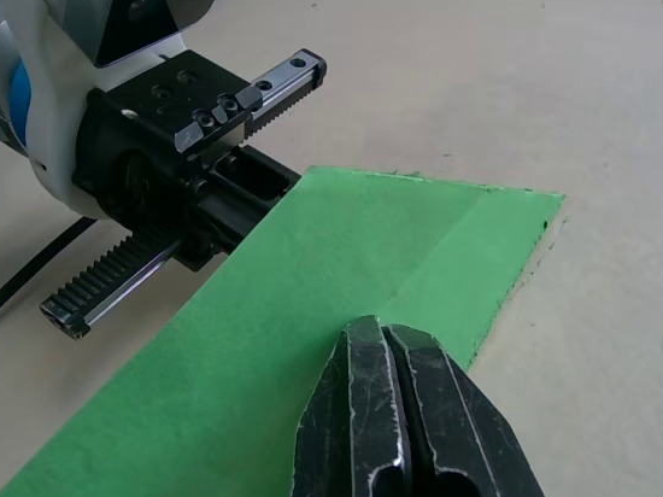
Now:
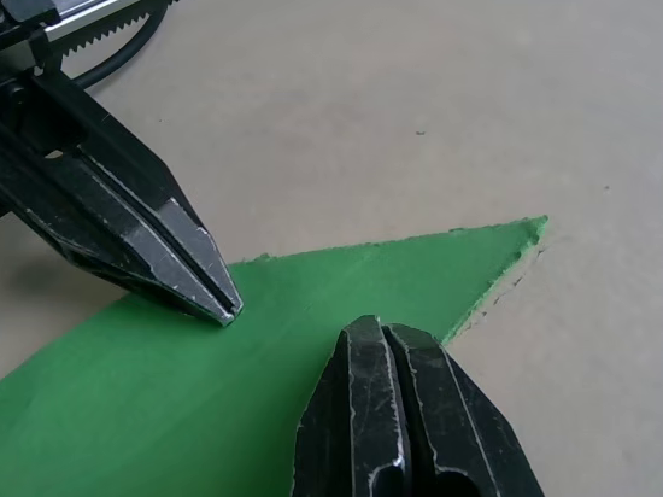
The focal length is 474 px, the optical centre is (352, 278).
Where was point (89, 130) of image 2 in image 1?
[281, 180]
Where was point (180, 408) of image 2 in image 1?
hidden
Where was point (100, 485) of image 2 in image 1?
hidden
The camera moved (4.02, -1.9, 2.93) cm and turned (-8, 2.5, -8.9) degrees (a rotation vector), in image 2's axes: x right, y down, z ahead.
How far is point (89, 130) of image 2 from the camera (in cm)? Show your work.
Match in image 1: (281, 180)
Lens distortion: small
Without the rotation = (281, 180) rotated by (8, -2.5, 8.9) degrees = (278, 96)
Shift in x = 278 - 89 = 189 px
Pixels from centre = 278 - 352 = -74 px
Depth = (focal length · move right - pixels from centre · move ahead) / shift = (474 · 4.02 - (-74) · 2.93) / 189 = (1905.48 - (-216.82)) / 189 = 2122.3 / 189 = 11.2 cm
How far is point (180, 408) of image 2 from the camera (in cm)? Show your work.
Match in image 1: hidden, so can't triangulate
Depth by eye ≈ 10.3 cm
